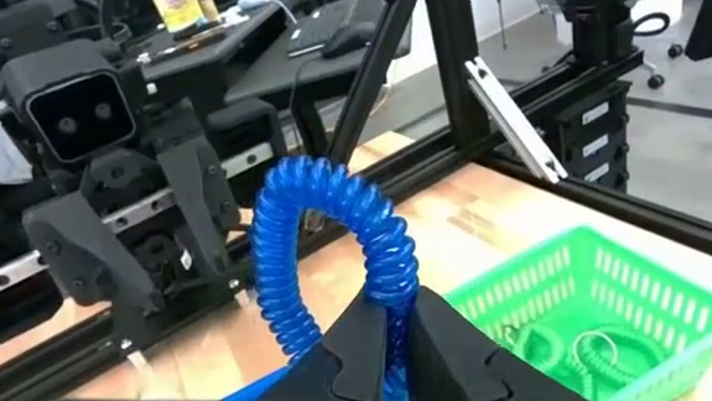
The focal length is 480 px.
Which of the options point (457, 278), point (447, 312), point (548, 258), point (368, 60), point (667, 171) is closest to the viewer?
point (447, 312)

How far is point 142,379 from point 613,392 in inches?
14.16

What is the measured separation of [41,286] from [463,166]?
1.395ft

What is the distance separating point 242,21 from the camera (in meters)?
1.022

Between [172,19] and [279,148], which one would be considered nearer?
[279,148]

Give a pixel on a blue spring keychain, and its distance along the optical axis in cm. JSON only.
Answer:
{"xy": [388, 261], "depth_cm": 9.4}

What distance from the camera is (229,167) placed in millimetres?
277

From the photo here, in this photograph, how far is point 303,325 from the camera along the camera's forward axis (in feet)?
0.365

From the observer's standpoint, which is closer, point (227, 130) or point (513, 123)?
point (227, 130)

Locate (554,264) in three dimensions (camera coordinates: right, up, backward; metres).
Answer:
(0.134, -0.043, -0.320)

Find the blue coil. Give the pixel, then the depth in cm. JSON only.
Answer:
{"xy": [388, 296], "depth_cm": 9.3}

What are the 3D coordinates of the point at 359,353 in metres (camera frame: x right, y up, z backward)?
(0.001, -0.023, -0.069)

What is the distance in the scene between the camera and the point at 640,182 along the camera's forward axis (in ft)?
5.619

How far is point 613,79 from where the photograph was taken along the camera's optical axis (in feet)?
2.005

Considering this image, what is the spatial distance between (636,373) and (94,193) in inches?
12.61

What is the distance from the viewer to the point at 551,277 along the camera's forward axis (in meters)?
0.322

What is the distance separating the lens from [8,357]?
465 millimetres

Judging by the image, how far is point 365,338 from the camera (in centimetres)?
7.4

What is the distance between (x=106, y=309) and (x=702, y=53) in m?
0.706
